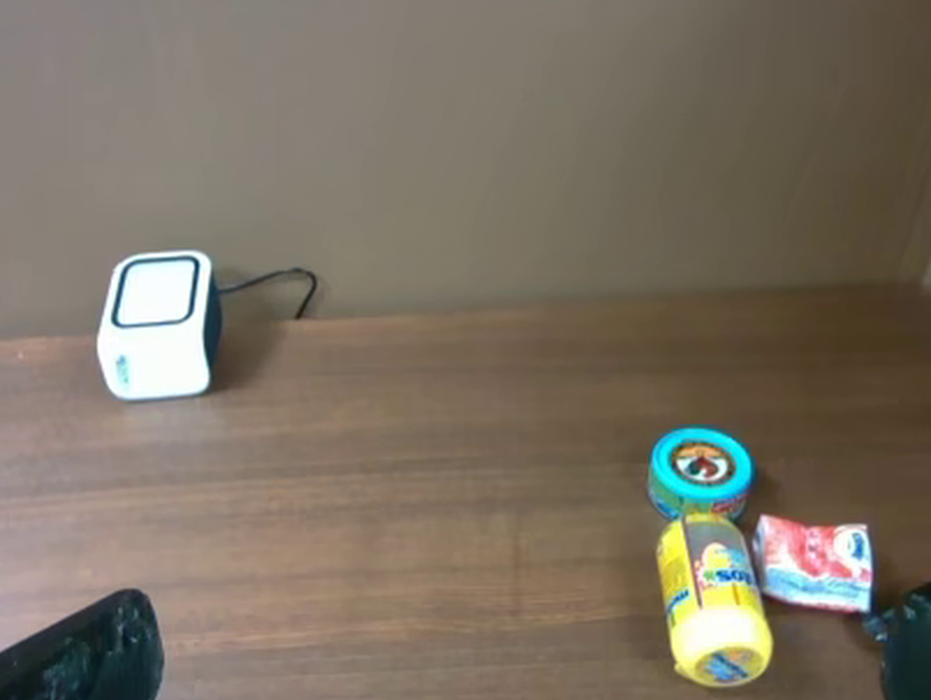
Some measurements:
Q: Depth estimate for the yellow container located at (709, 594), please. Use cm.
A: 43.0 cm
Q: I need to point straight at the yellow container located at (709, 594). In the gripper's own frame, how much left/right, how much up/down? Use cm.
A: Right 10.7 cm and down 23.4 cm
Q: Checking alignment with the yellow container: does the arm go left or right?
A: Right
